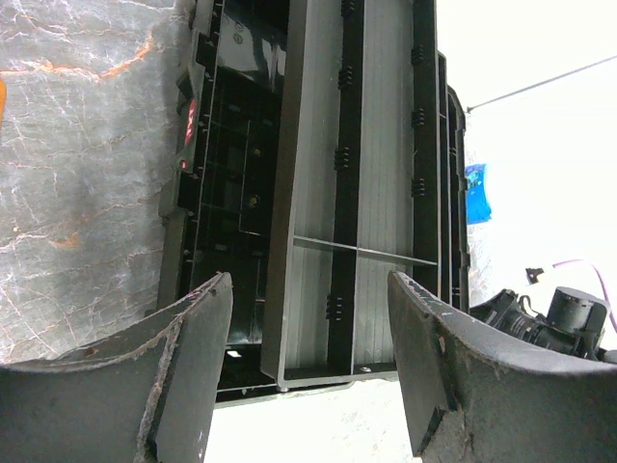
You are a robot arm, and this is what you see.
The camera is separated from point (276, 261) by 23 centimetres.
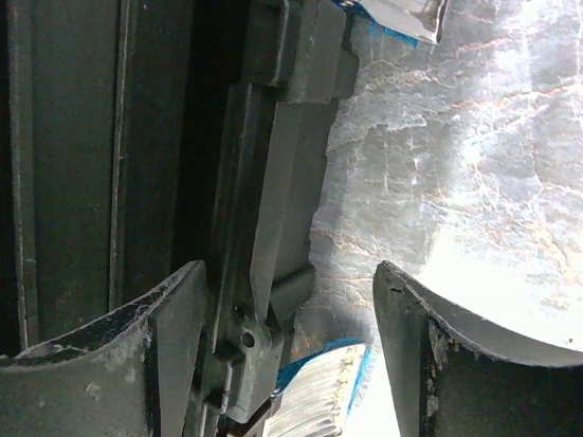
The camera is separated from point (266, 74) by 13 centimetres.
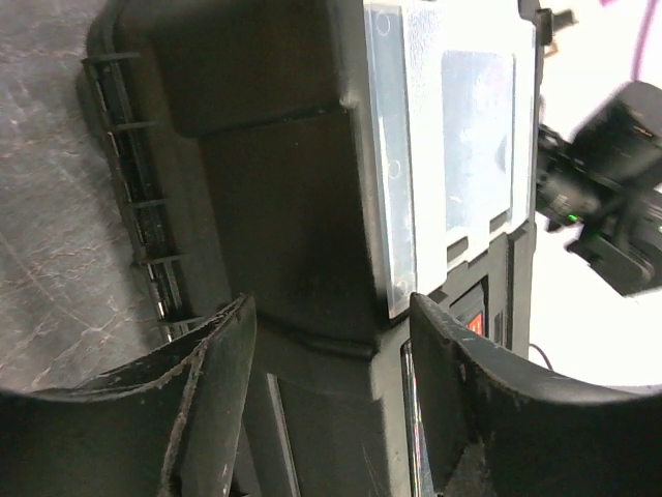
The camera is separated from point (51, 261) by 24 centimetres.
